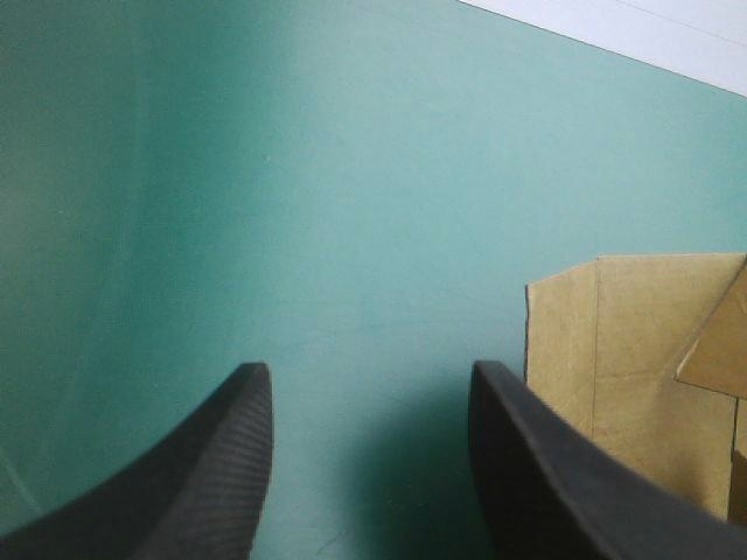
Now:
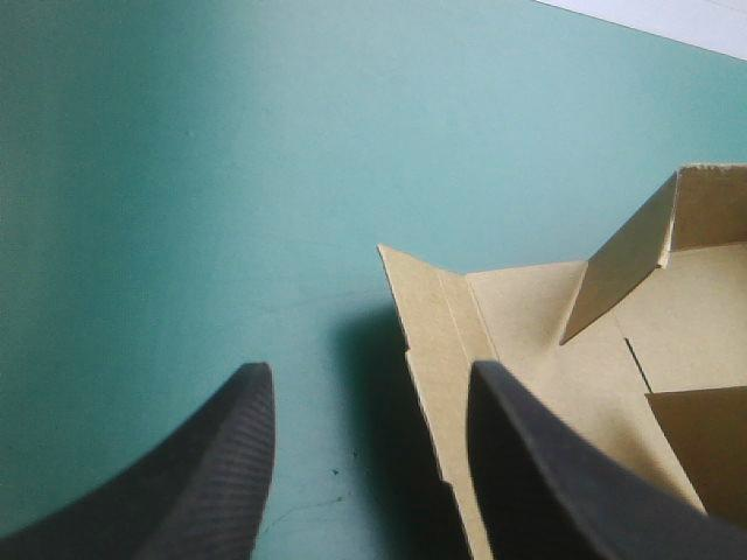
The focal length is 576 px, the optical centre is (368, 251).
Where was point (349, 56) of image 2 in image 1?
[419, 91]
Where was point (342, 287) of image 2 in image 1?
[401, 315]
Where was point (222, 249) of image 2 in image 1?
[290, 269]
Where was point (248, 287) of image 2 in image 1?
[312, 308]
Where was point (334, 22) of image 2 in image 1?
[406, 58]
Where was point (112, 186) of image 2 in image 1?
[193, 202]
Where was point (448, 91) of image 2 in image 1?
[513, 131]
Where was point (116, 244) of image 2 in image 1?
[193, 257]
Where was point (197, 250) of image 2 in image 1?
[267, 268]
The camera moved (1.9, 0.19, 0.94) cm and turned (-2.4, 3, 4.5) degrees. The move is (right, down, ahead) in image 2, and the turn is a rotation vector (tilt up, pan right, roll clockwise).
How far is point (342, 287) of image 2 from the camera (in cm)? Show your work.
Match in image 1: (401, 315)
Lens distortion: small
Without the rotation = (401, 315) rotated by (2.4, -3, -4.5) degrees = (375, 289)
Shift in x = 375 - 342 = 33 px
Pixels from centre = 375 - 368 = 7 px
Depth = (focal length * move right - pixels from centre * move ahead) / shift = (576 * 1.9 - 7 * 0.94) / 33 = (1094.4 - 6.58) / 33 = 1087.82 / 33 = 33.0 cm
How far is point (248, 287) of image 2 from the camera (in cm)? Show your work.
Match in image 1: (312, 308)
Lens distortion: small
Without the rotation = (312, 308) rotated by (2.4, -3, -4.5) degrees = (285, 289)
Shift in x = 285 - 248 = 37 px
Pixels from centre = 285 - 368 = -83 px
Depth = (focal length * move right - pixels from centre * move ahead) / shift = (576 * 1.9 - (-83) * 0.94) / 37 = (1094.4 - (-78.02)) / 37 = 1172.42 / 37 = 31.7 cm
